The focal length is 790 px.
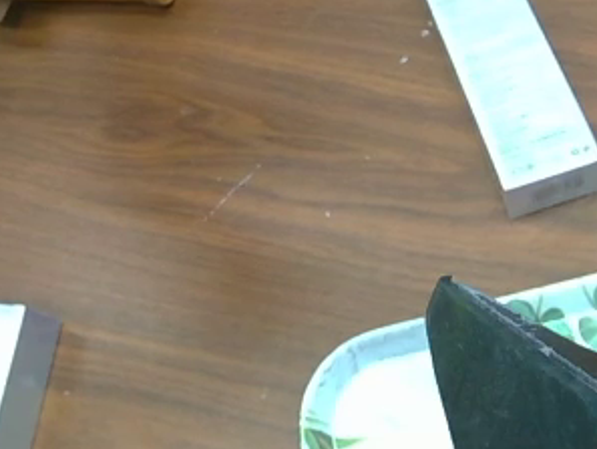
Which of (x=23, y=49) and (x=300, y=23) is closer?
(x=300, y=23)

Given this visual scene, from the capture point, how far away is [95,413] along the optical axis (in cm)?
42.3

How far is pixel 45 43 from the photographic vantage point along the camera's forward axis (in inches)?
21.07

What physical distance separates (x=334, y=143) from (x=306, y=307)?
9.3cm

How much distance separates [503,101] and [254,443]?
0.203m

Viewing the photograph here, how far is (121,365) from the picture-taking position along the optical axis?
0.430 meters

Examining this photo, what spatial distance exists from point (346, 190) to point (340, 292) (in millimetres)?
57

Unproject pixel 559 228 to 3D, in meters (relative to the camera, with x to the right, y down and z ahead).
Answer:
(0.122, 0.002, 0.389)

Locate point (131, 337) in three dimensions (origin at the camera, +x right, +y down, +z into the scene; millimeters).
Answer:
(-93, 62, 434)

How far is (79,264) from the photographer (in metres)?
0.461

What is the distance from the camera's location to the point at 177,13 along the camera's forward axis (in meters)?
0.508

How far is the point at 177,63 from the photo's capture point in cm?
49.4

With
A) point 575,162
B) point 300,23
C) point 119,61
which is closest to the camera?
point 575,162

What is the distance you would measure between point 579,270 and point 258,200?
0.167m

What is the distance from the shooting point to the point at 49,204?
48.4 centimetres

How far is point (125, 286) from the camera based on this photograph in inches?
17.60

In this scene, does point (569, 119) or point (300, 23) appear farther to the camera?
point (300, 23)

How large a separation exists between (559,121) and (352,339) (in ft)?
0.446

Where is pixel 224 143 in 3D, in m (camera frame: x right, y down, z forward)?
(-0.044, -0.047, 0.461)

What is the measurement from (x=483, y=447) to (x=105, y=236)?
1.209 ft

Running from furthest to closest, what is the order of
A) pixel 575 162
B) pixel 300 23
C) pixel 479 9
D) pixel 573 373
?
pixel 300 23
pixel 479 9
pixel 575 162
pixel 573 373

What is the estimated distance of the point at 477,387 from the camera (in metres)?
0.127

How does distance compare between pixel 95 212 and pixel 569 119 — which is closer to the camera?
pixel 569 119
